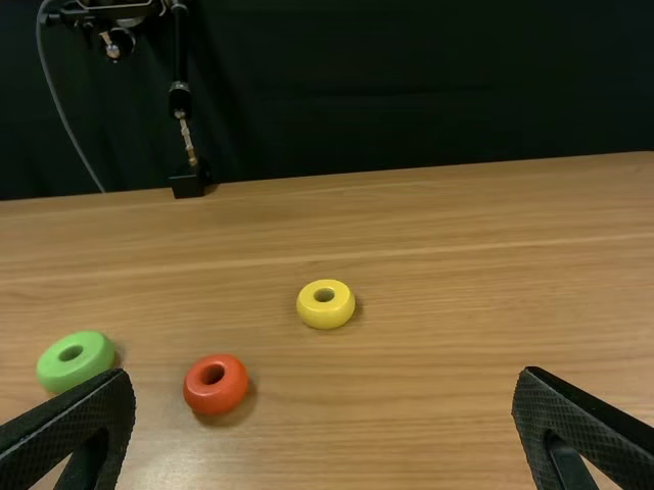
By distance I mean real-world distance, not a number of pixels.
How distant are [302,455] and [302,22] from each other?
0.591 m

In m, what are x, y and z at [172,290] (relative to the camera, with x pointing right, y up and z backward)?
(-0.148, -0.044, -0.396)

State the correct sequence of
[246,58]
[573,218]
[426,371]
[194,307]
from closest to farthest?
[426,371], [194,307], [573,218], [246,58]

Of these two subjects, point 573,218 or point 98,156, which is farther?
point 98,156

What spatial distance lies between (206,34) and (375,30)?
0.857 ft

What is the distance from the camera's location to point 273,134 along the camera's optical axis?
69.1cm

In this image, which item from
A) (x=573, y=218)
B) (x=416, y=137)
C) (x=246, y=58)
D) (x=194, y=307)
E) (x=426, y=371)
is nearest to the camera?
(x=426, y=371)

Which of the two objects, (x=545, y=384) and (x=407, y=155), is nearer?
(x=545, y=384)

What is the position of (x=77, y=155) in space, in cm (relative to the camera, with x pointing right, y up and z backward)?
(-44.5, 16.7, -71.8)

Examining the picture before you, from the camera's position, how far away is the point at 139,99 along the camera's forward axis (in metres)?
0.660

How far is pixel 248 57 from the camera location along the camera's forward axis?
0.628 m

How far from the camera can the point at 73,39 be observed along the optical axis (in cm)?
61.4

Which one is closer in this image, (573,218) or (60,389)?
(60,389)

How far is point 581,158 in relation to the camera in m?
0.577

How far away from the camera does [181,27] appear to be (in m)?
0.582

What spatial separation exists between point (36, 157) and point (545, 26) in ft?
2.899

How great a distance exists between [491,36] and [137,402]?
0.658m

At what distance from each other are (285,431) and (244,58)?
22.54 inches

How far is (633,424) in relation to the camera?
6.4 cm

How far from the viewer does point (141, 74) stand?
2.092 ft

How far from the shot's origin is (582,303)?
0.324 metres

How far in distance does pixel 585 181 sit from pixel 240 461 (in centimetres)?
52.7

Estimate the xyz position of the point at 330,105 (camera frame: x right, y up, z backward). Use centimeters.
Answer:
(1.7, 23.6, -66.0)
